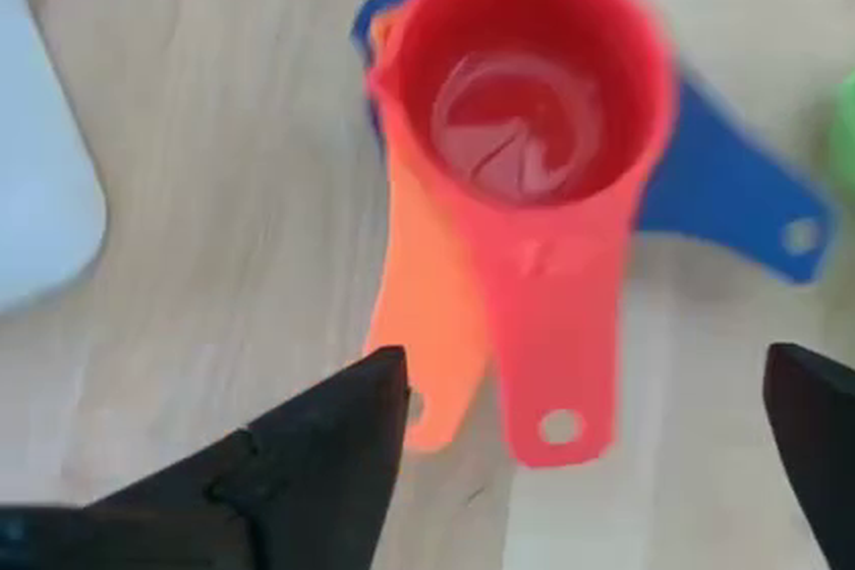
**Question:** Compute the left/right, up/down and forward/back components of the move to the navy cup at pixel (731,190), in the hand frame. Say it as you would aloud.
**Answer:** Right by five centimetres, up by one centimetre and forward by nine centimetres.

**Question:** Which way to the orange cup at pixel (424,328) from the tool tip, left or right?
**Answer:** Left.

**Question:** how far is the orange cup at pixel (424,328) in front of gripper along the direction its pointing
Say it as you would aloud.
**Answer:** Six centimetres.

